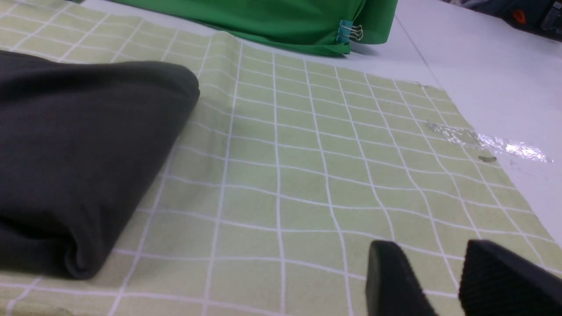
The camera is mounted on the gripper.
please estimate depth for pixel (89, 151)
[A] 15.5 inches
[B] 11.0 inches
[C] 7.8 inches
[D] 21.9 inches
[B] 11.0 inches
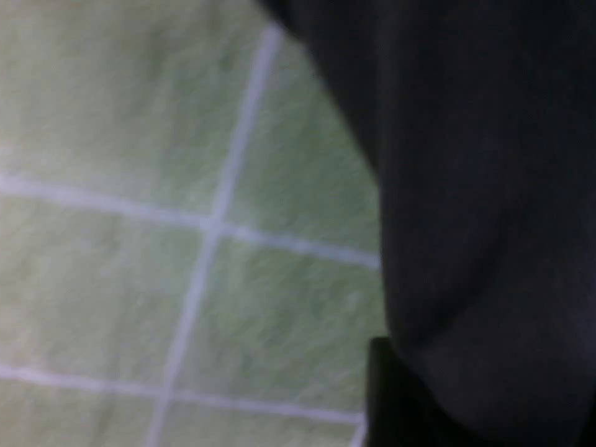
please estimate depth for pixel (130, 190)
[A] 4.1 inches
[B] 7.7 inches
[A] 4.1 inches
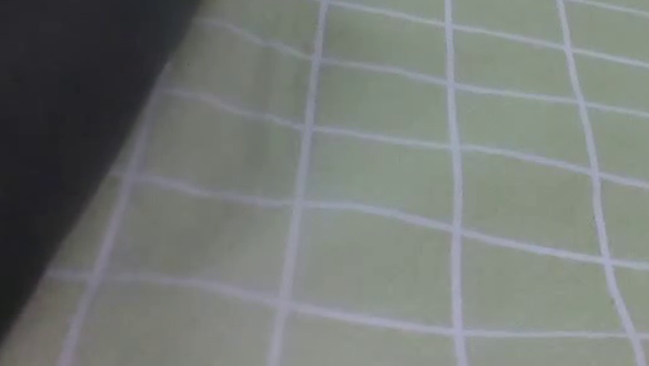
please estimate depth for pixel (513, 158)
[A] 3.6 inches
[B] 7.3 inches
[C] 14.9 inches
[C] 14.9 inches
